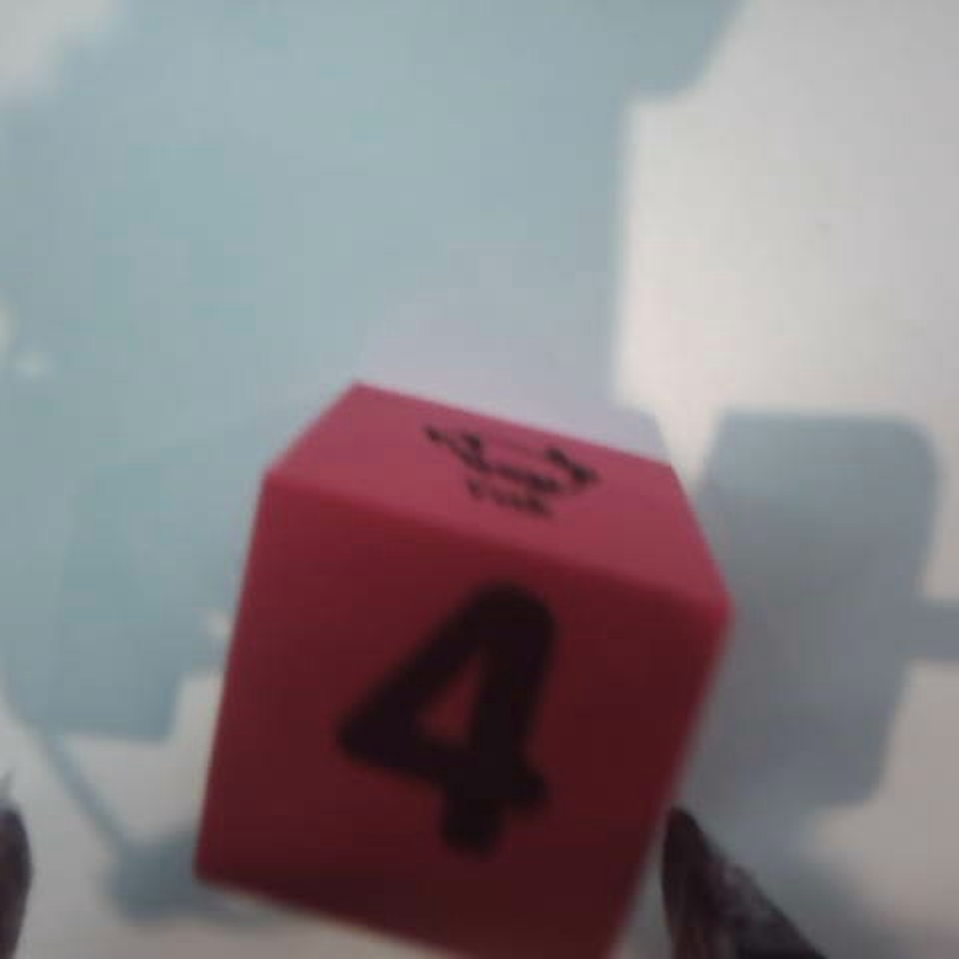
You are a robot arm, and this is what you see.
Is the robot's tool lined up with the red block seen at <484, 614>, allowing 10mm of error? No
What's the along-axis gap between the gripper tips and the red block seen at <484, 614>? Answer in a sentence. In the pointing direction, the distance still to close between the jaws and the red block seen at <484, 614> is 0.014m.
